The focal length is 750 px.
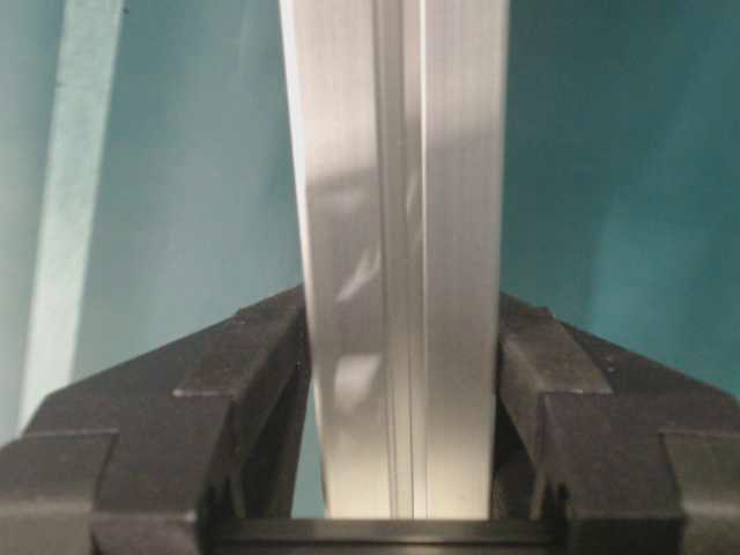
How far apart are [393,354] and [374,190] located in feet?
0.092

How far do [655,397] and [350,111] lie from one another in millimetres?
55

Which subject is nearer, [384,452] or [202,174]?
[384,452]

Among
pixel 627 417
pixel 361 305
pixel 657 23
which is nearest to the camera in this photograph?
pixel 627 417

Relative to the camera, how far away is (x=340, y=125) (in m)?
0.106

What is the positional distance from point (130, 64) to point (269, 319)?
8.7 cm

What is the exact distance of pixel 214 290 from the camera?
0.652 feet

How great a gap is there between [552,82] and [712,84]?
0.040 metres

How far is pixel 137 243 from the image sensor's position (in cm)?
19.1

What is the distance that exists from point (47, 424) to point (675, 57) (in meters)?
0.163

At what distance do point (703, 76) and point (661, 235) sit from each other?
0.042m

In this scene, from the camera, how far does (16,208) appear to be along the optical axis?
18.4 centimetres

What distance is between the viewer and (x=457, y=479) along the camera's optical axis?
0.127 meters

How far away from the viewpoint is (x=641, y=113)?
18.6cm

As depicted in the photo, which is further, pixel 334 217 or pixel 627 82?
pixel 627 82

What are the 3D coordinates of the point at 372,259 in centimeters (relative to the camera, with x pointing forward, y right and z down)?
(11.3, 0.1, -0.4)

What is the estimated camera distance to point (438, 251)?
0.367ft

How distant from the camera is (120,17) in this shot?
0.167 m

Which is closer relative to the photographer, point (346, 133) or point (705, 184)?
point (346, 133)

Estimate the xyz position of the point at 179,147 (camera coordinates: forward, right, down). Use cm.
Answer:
(18.1, -4.5, -3.4)

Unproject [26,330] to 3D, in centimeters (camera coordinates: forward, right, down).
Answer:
(19.9, -9.0, 1.1)

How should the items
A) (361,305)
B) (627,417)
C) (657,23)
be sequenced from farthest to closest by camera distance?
(657,23), (361,305), (627,417)

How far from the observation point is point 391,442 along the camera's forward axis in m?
0.126
